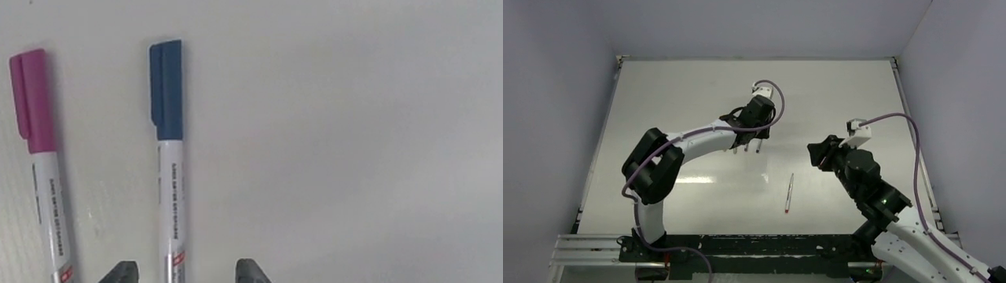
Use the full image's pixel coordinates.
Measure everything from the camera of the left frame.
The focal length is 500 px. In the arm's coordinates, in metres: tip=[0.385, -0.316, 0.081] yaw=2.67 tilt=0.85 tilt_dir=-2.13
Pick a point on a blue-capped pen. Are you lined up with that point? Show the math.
Blue-capped pen: pixel (172, 207)
Spot straight below the gripper: (178, 247)
Gap right in the image ~ -0.002 m
Gap up in the image ~ 0.016 m
Image right, in the arm's axes = (cos(yaw), sin(yaw)) = (cos(2.67), sin(2.67)) = (-0.891, 0.454)
Image up, in the arm's axes = (-sin(yaw), cos(yaw)) = (-0.454, -0.891)
Move = gap right * image right + gap up * image up = -0.002 * (-0.891, 0.454) + 0.016 * (-0.454, -0.891) = (-0.005, -0.015) m
Goal = tip + move = (0.385, -0.316) + (-0.005, -0.015) = (0.380, -0.331) m
Distance to move = sqrt((-0.005)**2 + (-0.015)**2) = 0.016 m
Lined up (within 0.02 m)? 0.016 < 0.02, so yes
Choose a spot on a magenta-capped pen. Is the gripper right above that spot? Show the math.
Magenta-capped pen: pixel (43, 176)
Spot straight below the gripper: (178, 247)
Gap right in the image ~ -0.054 m
Gap up in the image ~ 0.029 m
Image right, in the arm's axes = (cos(yaw), sin(yaw)) = (cos(2.67), sin(2.67)) = (-0.891, 0.454)
Image up, in the arm's axes = (-sin(yaw), cos(yaw)) = (-0.454, -0.891)
Move = gap right * image right + gap up * image up = -0.054 * (-0.891, 0.454) + 0.029 * (-0.454, -0.891) = (0.035, -0.050) m
Goal = tip + move = (0.385, -0.316) + (0.035, -0.050) = (0.420, -0.366) m
Distance to move = sqrt(0.035**2 + (-0.050)**2) = 0.061 m
Lined up (within 0.02 m)? 0.061 >= 0.02, so no
